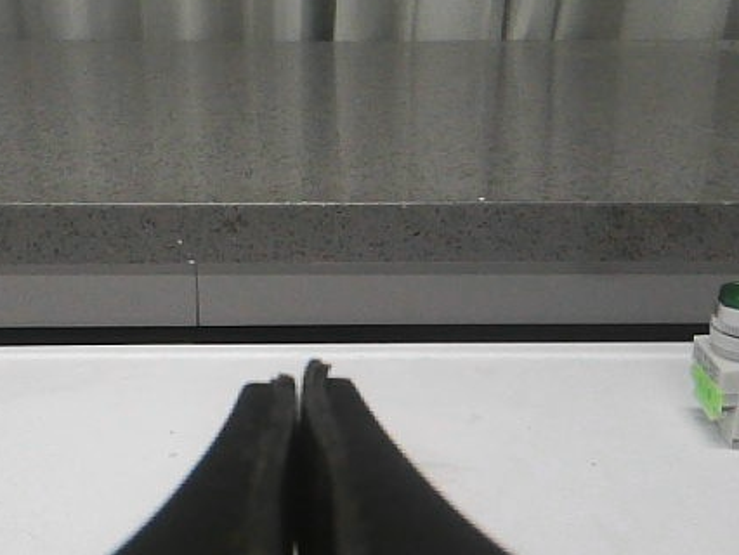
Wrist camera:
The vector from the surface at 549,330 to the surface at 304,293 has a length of one hundred fifty-nine millimetres.
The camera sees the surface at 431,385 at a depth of five hundred five millimetres.
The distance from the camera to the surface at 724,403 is four hundred forty-nine millimetres.
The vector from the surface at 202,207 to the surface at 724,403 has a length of two hundred ninety-eight millimetres.
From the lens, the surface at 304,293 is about five hundred thirty-seven millimetres away.
